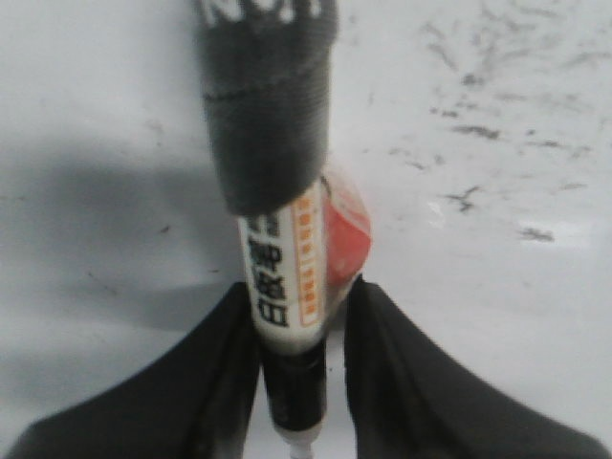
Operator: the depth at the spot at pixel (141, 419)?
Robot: Roughly 62 mm
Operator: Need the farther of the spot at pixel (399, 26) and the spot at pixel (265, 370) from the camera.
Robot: The spot at pixel (265, 370)
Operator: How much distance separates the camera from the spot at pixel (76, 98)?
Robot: Roughly 97 mm
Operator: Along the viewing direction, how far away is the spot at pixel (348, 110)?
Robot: Roughly 92 mm
